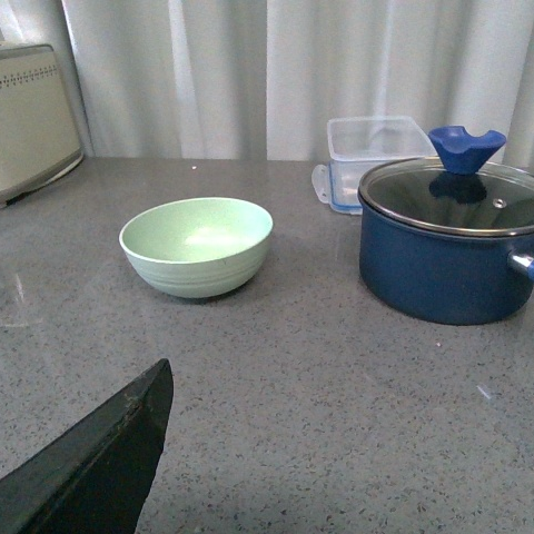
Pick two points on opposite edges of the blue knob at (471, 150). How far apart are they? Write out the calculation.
True size ≈ 4.6 cm
Opposite edges: (436, 150), (497, 150)
Size in the image = 497 - 436 = 61 px
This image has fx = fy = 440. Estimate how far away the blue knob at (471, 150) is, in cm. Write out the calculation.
Depth = focal length × true size / size in the image = 440 × 4.6 / 61 = 33.2 cm
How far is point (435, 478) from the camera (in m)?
0.244
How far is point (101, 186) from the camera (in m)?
0.647
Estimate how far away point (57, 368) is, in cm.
31.9
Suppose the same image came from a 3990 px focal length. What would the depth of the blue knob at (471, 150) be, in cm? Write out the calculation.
Depth = focal length × true size / size in the image = 3990 × 4.6 / 61 = 300.9 cm
